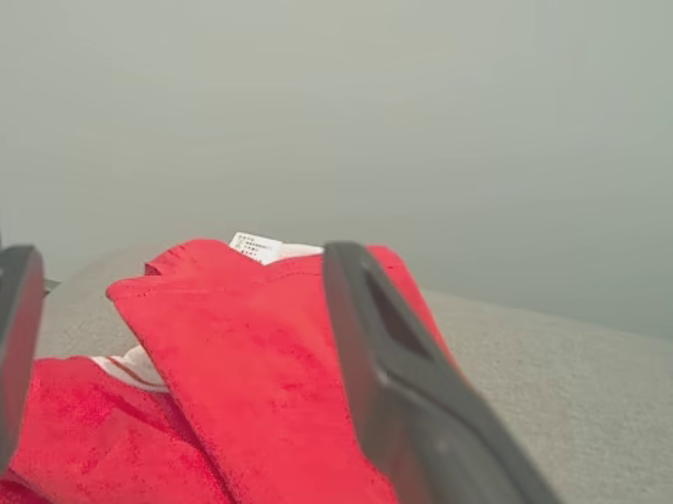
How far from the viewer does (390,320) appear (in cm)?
9.3

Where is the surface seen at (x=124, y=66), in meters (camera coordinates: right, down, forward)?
(-0.232, -0.203, 0.752)

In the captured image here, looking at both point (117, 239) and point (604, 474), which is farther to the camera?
point (117, 239)

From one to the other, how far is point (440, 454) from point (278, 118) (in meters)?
0.701

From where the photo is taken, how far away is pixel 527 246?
2.581ft

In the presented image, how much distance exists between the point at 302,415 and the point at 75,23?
0.620 meters

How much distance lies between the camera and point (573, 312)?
0.816 m

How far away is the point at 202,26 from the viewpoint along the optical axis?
71.4cm

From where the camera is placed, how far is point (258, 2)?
692 mm

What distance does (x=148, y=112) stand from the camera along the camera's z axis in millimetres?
776

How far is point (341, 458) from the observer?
265 millimetres

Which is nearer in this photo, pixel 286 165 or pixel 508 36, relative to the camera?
pixel 508 36

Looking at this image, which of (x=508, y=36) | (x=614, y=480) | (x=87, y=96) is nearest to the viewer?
(x=614, y=480)

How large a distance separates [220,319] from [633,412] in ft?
0.865

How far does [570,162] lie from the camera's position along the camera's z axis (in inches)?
28.82

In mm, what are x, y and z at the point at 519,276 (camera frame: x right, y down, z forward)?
(187, 24, 806)

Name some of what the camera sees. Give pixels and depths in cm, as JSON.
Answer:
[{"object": "garment", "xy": [203, 470], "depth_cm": 25.0}]

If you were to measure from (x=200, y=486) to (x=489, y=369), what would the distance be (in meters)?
0.247
